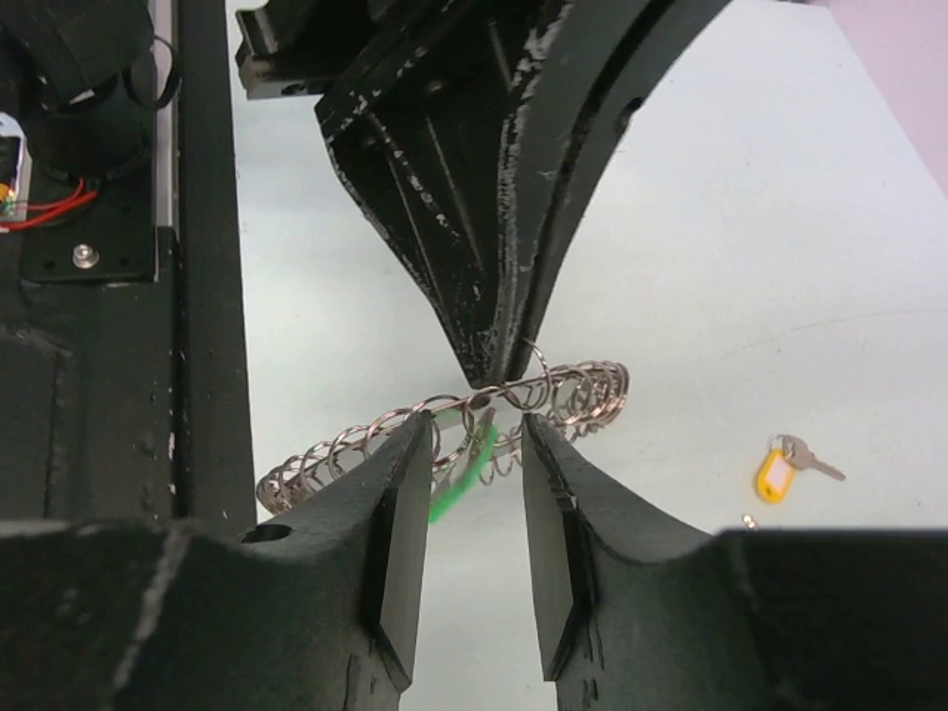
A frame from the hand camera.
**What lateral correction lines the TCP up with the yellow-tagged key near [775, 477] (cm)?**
20.8 cm to the right

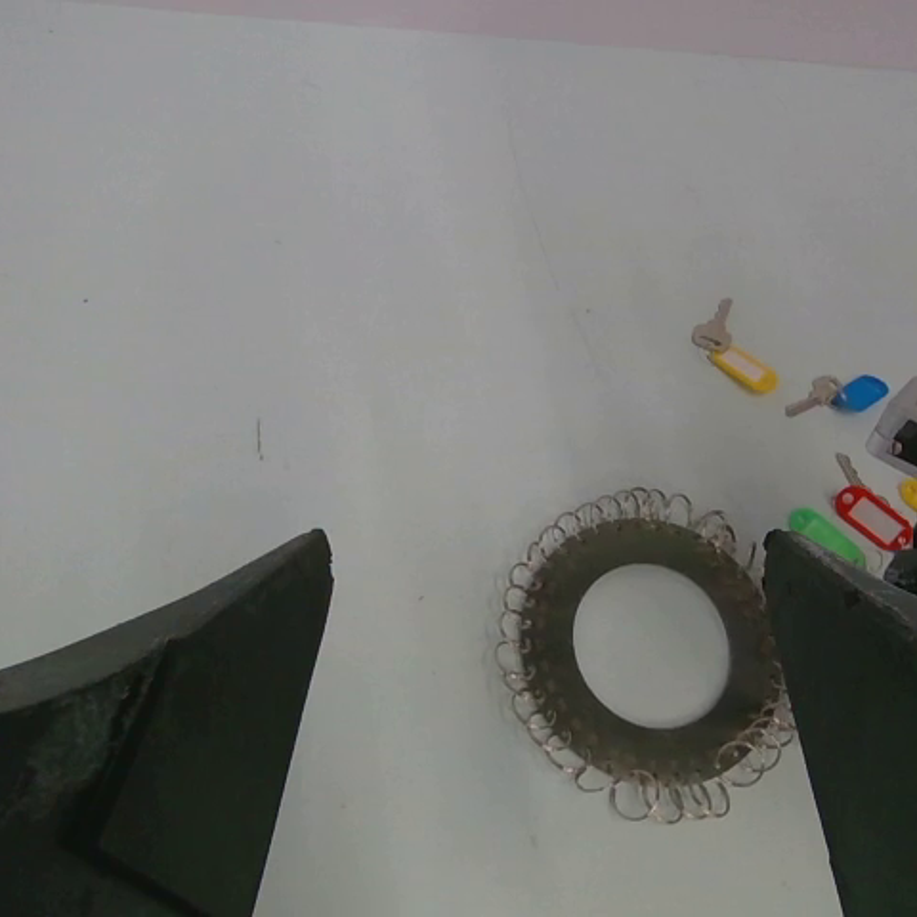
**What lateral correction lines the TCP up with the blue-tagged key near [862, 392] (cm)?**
20.7 cm to the right

